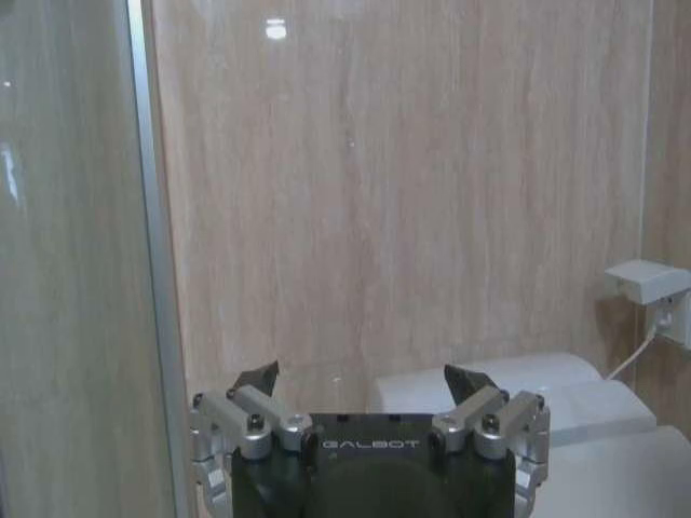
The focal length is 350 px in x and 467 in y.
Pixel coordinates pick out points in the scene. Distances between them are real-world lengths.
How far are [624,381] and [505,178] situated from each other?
47.0 centimetres

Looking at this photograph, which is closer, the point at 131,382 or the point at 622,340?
the point at 131,382

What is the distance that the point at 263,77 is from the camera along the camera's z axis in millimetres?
655

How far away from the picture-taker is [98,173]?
60.6 cm

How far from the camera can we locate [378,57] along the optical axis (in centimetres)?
68.4

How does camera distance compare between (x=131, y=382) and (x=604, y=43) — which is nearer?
(x=131, y=382)

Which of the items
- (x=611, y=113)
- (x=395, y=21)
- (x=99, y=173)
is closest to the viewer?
(x=99, y=173)

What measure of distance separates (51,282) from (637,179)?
47.79 inches

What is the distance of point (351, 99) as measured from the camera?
683 mm

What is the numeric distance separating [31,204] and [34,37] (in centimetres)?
20.9

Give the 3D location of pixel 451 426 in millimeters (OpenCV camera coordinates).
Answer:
(40, 48, 137)

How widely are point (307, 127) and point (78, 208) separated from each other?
0.418 meters

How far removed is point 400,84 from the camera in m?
0.695

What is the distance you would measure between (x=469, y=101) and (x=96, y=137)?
701 millimetres

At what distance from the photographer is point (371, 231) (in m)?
0.712

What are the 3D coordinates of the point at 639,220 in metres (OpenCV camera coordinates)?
(0.673, -0.077, 0.800)

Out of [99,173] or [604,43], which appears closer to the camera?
[99,173]

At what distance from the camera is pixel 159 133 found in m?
0.635

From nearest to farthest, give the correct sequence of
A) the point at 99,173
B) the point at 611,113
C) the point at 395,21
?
the point at 99,173 < the point at 395,21 < the point at 611,113

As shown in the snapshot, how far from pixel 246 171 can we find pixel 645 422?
0.715m

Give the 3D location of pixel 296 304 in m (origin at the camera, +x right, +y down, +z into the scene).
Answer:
(-0.106, 0.060, 0.703)

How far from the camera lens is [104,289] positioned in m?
0.622

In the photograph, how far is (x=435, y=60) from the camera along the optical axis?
70.2 centimetres
